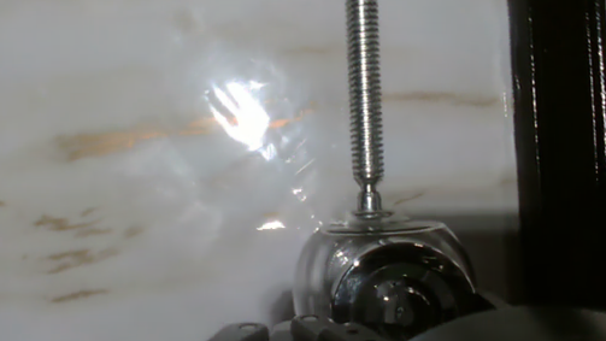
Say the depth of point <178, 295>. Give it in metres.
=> 0.277
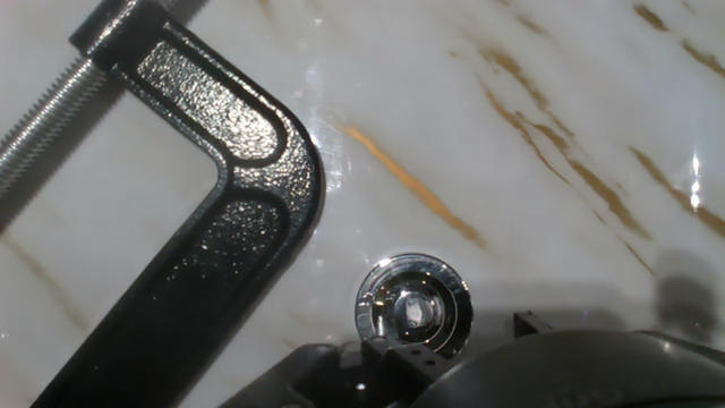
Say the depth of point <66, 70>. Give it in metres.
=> 0.228
